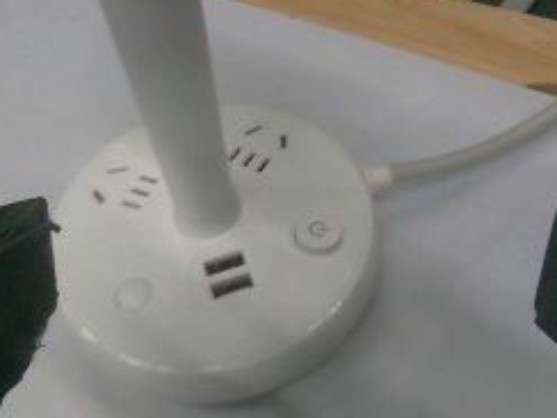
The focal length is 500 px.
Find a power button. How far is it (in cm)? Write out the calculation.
Pixel: (316, 229)
Endpoints: (295, 234), (341, 234)
Apparent span = 341 - 295 = 46 px
Actual span ≈ 1.5 cm
Distance = focal length · actual span / apparent span = 500 · 1.5 / 46 = 16.3 cm
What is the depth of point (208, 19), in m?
0.310
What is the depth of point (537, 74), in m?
0.282
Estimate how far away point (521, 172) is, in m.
0.211
